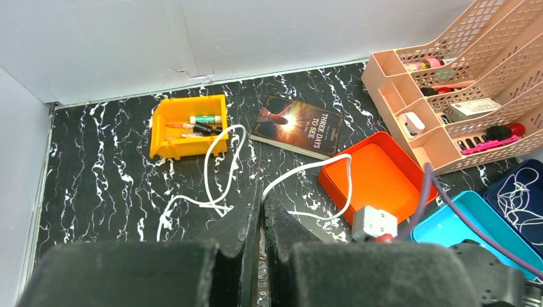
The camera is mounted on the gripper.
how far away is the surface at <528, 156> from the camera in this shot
68.1 centimetres
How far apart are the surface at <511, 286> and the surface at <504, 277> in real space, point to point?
0.9 centimetres
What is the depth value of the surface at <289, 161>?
65.2 centimetres
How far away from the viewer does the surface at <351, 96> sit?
74.8 centimetres
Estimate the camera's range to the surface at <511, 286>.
25.2 centimetres
